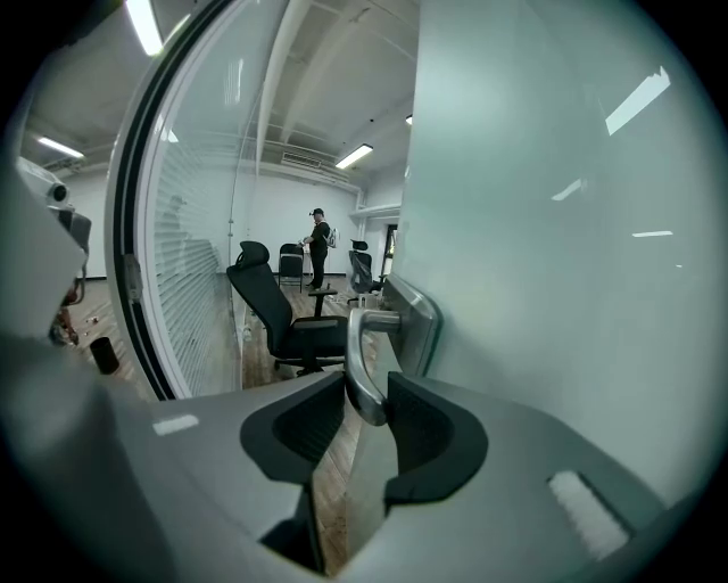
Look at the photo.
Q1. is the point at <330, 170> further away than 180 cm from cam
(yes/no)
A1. Yes.

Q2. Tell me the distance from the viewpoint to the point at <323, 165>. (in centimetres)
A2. The depth is 351.2 cm.

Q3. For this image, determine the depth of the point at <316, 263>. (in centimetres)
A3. It's roughly 307.0 cm from the lens.

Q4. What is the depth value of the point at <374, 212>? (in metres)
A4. Close to 3.781 m.

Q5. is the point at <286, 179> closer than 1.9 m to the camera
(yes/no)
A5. No.

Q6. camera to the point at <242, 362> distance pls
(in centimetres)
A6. Roughly 116.4 cm from the viewpoint.

